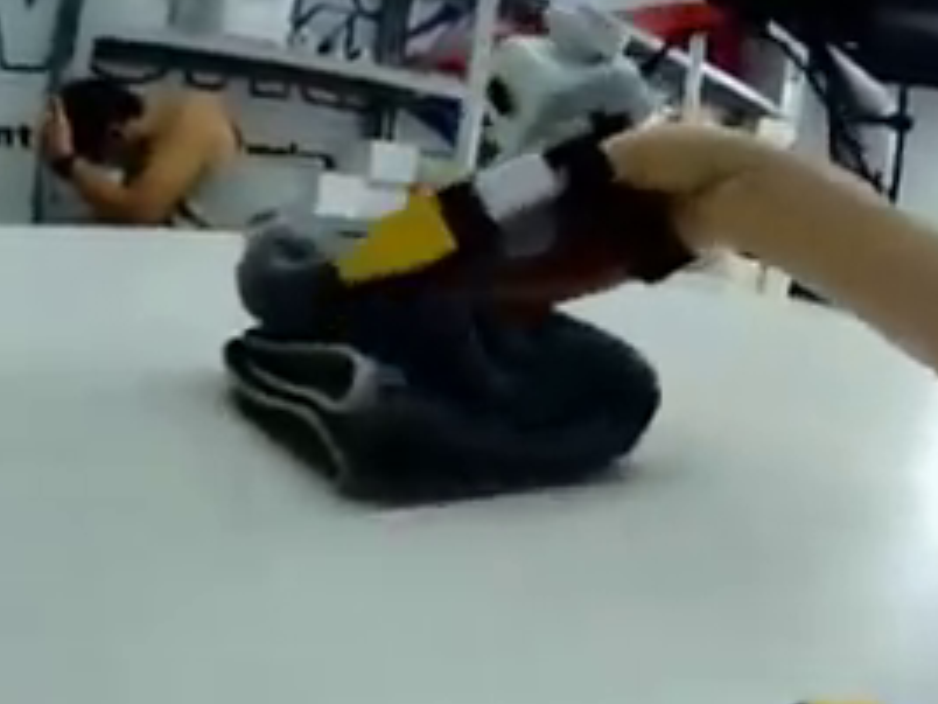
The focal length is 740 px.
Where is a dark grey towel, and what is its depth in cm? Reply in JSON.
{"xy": [418, 394], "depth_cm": 30.5}
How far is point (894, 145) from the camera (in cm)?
208.8
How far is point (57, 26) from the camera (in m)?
2.16
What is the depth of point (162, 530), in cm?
24.1
